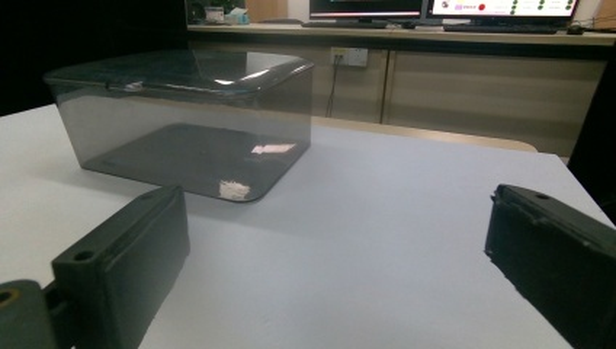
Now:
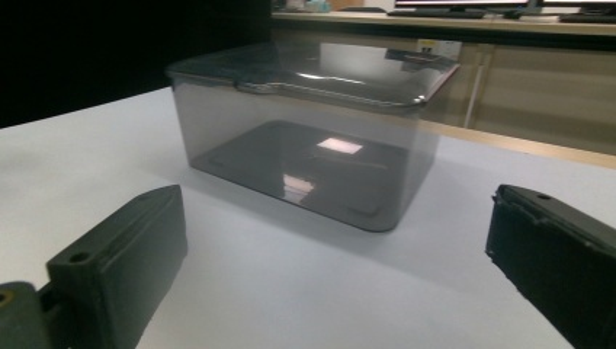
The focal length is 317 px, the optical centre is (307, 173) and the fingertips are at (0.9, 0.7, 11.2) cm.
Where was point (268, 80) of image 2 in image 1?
[134, 80]
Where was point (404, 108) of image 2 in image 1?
[244, 96]
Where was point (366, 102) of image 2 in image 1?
[213, 92]
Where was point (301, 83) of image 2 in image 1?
[163, 81]
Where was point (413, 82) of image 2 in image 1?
[260, 76]
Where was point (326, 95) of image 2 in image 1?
[181, 89]
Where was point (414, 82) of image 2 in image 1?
[261, 76]
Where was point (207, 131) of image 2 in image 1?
[94, 134]
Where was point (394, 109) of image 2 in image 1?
[236, 98]
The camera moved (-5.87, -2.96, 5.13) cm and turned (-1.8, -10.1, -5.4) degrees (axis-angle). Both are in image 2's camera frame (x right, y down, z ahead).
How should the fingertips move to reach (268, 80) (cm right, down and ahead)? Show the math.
Match in image 1: (134, 80)
Lens distortion: small
Corrected for the turn = (134, 80) rotated by (1.8, 10.1, 5.4) degrees = (208, 64)
Shift in x = 208 − 268 = -60 px
Pixels from centre = 208 − 307 = -99 px
Depth = (focal length × move right − pixels from centre × move ahead) / shift = (317 × (-5.87) − (-99) × 5.13) / (-60) = (-1860.79 − (-507.87)) / (-60) = -1352.92 / (-60) = 22.5 cm
Right of the camera = (x − centre x) × depth / focal length = (268 − 307) × 22.5 / 317 = -2.8 cm
Down from the camera = (y − centre y) × depth / focal length = (80 − 173) × 22.5 / 317 = -6.6 cm
Offset = (right, down, depth) − fingertips = (-2.8, -6.6, 22.5) − (0.9, 0.7, 11.2) = (-3.7, -7.3, 11.3) cm
Is that point where the fingertips would close? no
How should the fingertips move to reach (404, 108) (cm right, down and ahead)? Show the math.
Match in image 1: (244, 96)
Lens distortion: small
Corrected for the turn = (244, 96) rotated by (1.8, 10.1, 5.4) degrees = (308, 84)
Shift in x = 308 − 404 = -96 px
Pixels from centre = 308 − 307 = 1 px
Depth = (focal length × move right − pixels from centre × move ahead) / shift = (317 × (-5.87) − 1 × 5.13) / (-96) = (-1860.79 − 5.13) / (-96) = -1865.92 / (-96) = 19.4 cm
Right of the camera = (x − centre x) × depth / focal length = (404 − 307) × 19.4 / 317 = 5.9 cm
Down from the camera = (y − centre y) × depth / focal length = (108 − 173) × 19.4 / 317 = -4.0 cm
Offset = (right, down, depth) − fingertips = (5.9, -4.0, 19.4) − (0.9, 0.7, 11.2) = (5.0, -4.7, 8.2) cm
Is that point where the fingertips would close? no
